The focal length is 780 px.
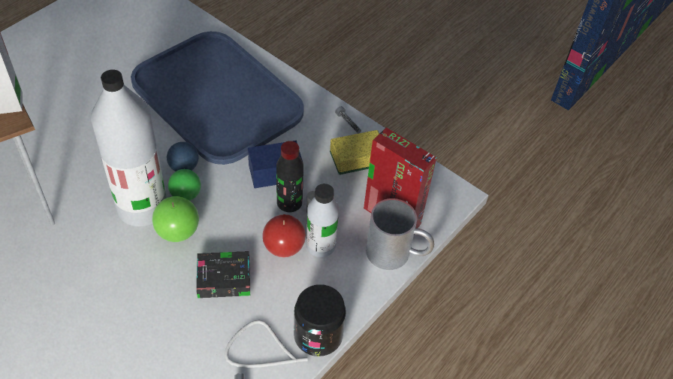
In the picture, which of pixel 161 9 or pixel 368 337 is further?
pixel 368 337

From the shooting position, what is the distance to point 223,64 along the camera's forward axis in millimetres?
1604

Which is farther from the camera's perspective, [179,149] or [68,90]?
[68,90]

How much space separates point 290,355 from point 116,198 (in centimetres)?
39.3

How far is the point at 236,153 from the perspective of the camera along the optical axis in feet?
4.746

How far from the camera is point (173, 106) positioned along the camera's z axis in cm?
152.4

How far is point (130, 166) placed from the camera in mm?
1226

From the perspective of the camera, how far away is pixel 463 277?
210.4 cm

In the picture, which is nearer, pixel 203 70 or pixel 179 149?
pixel 179 149

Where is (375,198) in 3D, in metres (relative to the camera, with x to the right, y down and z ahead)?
(0.068, 0.015, 1.353)

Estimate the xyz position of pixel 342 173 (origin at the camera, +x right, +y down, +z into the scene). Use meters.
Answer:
(0.012, -0.030, 1.442)

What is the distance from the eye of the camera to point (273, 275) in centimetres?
130.4

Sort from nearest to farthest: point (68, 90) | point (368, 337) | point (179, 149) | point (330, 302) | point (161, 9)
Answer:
point (330, 302) → point (179, 149) → point (68, 90) → point (161, 9) → point (368, 337)

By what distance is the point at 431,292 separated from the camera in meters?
2.071

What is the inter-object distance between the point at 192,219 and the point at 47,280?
0.253 m

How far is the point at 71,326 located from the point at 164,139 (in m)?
0.406

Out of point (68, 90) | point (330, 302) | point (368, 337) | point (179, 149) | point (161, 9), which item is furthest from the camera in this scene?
point (368, 337)

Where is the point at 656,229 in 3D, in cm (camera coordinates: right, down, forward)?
(91.1, 11.5, 223.7)

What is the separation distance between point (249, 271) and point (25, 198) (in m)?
0.426

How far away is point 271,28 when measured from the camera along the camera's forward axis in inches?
105.58

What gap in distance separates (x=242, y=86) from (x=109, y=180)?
1.294ft

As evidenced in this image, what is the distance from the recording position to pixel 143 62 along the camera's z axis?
1.580 meters

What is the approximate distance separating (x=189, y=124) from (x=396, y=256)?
491 millimetres
